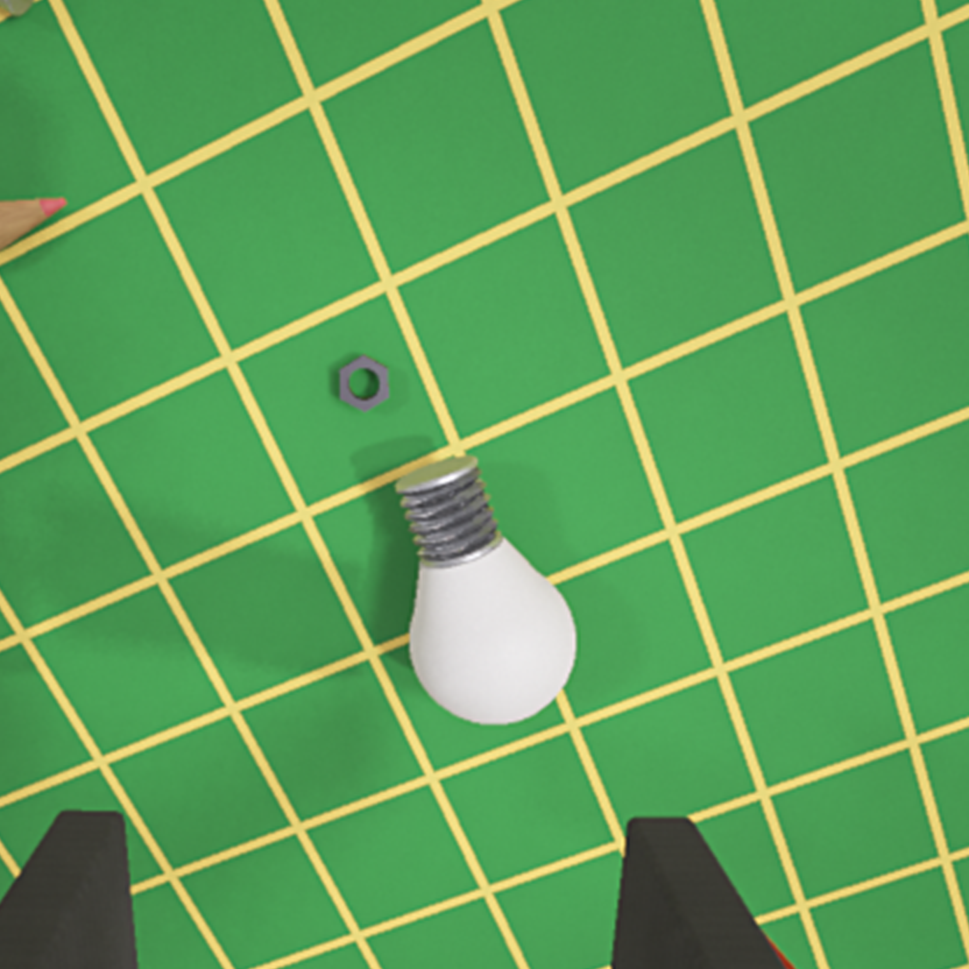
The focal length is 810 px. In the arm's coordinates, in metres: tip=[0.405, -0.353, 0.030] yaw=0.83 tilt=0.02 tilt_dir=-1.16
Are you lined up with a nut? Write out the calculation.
Nut: at (371, 399)
Where the gripper would land: (380, 641)
Error right in the image ≈ -0.003 m
Error up in the image ≈ 0.055 m
Image right, in the arm's axes = (cos(yaw), sin(yaw)) = (cos(0.83), sin(0.83)) = (0.675, 0.738)
Image up, in the arm's axes = (-sin(yaw), cos(yaw)) = (-0.738, 0.675)
Move = error right * image right + error up * image up = -0.003 * (0.675, 0.738) + 0.055 * (-0.738, 0.675) = (-0.043, 0.035) m
New position = tip + move = (0.405, -0.353) + (-0.043, 0.035) = (0.362, -0.318) m
Length of the move = sqrt((-0.043)^2 + 0.035^2) = 0.055 m
Lined up (within 0.02 m)? 0.055 >= 0.02, so no
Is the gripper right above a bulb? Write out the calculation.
Bulb: at (481, 604)
Where the gripper would land: (380, 641)
Error right in the image ≈ 0.019 m
Error up in the image ≈ 0.020 m
Image right, in the arm's axes = (cos(yaw), sin(yaw)) = (cos(0.83), sin(0.83)) = (0.675, 0.738)
Image up, in the arm's axes = (-sin(yaw), cos(yaw)) = (-0.738, 0.675)
Move = error right * image right + error up * image up = 0.019 * (0.675, 0.738) + 0.020 * (-0.738, 0.675) = (-0.002, 0.028) m
New position = tip + move = (0.405, -0.353) + (-0.002, 0.028) = (0.403, -0.325) m
Length of the move = sqrt((-0.002)^2 + 0.028^2) = 0.028 m
Lined up (within 0.02 m)? 0.028 >= 0.02, so no
